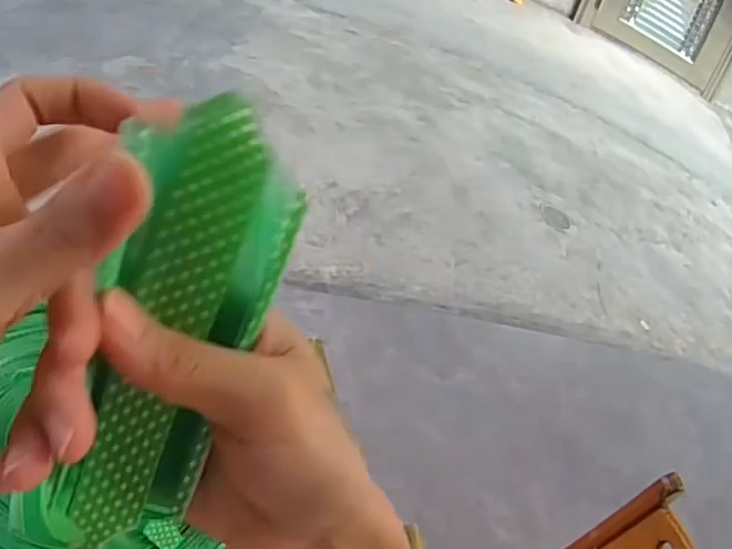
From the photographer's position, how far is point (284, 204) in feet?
0.60

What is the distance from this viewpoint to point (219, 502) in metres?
0.20

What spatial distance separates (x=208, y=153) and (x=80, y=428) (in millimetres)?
78

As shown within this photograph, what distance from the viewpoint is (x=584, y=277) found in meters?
1.88

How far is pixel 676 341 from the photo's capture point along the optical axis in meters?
1.85

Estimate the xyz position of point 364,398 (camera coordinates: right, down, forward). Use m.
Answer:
(-0.001, 0.231, 1.283)

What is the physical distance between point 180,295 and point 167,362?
21mm

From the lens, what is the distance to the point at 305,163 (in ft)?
5.85

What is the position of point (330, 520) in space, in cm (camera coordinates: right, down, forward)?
(-0.9, 7.3, 19.7)

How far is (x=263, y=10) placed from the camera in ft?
8.20

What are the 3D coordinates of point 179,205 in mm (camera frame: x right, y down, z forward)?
(-48, -18, 174)

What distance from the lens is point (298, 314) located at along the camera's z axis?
1.35 meters

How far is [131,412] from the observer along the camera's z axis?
18.4 centimetres

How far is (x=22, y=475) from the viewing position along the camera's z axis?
14.0 cm
